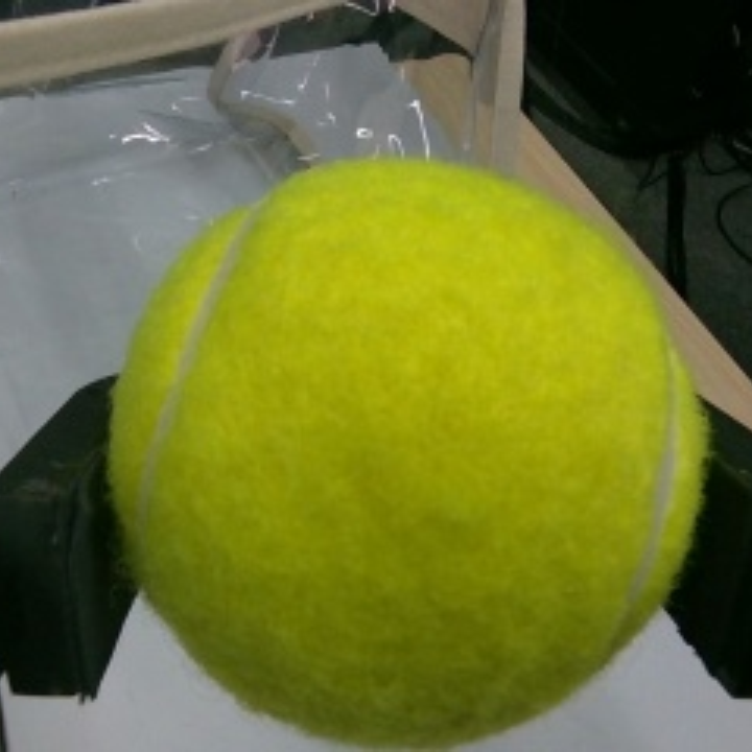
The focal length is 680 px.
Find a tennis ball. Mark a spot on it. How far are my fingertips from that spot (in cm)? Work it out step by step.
Where the fingertips would meet: at (375, 415), depth ≈ 11.2 cm
Tennis ball: at (408, 421), depth ≈ 5.9 cm
Ahead = object depth − fingertip depth = 5.9 − 11.2 = -5.3 cm
Right of the fingertips ≈ -0.1 cm
Down from the fingertips ≈ -0.3 cm
Distance = √(ahead² + right² + down²) = √((-5.3)² + (-0.1)² + (-0.3)²) = 5.3 cm
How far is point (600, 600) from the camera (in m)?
0.062
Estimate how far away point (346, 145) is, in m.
0.427
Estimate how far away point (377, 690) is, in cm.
6.3
